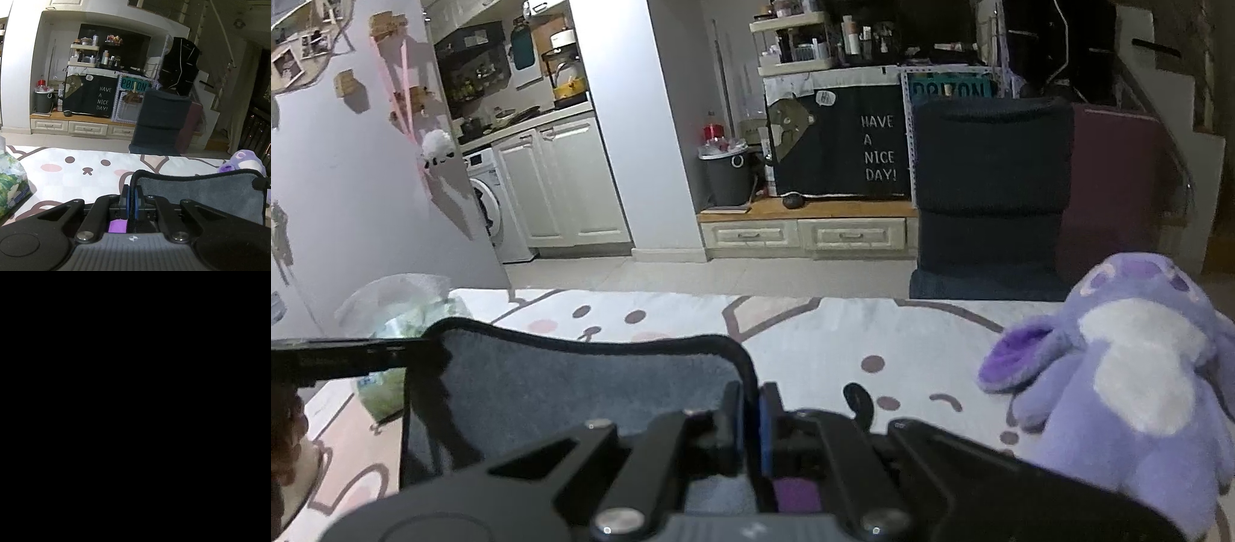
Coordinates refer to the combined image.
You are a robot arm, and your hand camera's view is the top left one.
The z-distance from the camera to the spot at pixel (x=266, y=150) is 2.09 meters.
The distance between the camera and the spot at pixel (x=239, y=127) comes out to 2.55 meters.
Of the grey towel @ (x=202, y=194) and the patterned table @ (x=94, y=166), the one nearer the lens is the grey towel.
